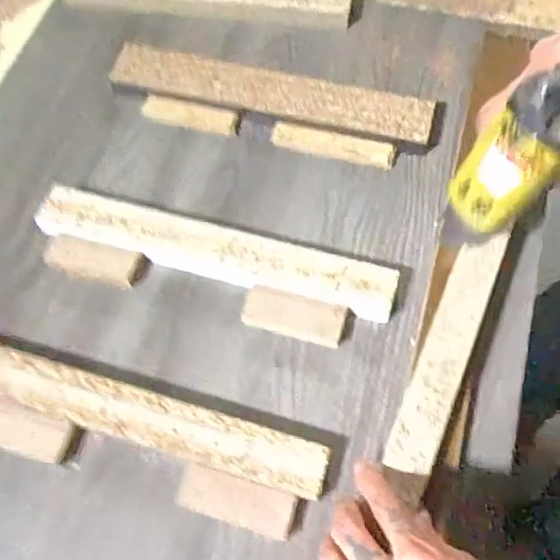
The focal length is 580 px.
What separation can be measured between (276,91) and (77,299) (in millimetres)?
265

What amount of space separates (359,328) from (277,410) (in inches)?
3.67

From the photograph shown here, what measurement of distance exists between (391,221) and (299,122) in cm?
12.6

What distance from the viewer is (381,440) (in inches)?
17.11

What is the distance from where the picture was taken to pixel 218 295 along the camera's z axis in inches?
19.39

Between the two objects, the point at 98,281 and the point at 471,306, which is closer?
the point at 471,306

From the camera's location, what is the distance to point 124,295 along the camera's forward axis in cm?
48.9

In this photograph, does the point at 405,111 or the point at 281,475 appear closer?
the point at 281,475

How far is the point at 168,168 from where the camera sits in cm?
54.7

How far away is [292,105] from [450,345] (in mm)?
267

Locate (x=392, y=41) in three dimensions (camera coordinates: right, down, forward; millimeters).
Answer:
(113, -239, 586)

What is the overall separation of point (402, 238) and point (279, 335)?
139mm

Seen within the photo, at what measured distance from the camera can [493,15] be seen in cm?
63.0

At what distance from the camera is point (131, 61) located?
574 millimetres

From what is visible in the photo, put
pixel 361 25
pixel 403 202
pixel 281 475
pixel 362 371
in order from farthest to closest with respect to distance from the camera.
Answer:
pixel 361 25
pixel 403 202
pixel 362 371
pixel 281 475

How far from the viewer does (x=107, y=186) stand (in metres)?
0.557

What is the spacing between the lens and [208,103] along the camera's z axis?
0.555 metres

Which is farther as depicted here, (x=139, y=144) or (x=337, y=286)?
(x=139, y=144)

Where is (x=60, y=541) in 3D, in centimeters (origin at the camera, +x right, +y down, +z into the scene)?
(-15.7, 18.7, 41.8)

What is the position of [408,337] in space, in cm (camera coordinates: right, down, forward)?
(10.2, 4.5, 46.2)

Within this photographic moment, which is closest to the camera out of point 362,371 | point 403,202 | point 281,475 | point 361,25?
point 281,475

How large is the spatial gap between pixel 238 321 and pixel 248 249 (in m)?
0.060

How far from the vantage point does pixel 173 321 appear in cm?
47.8
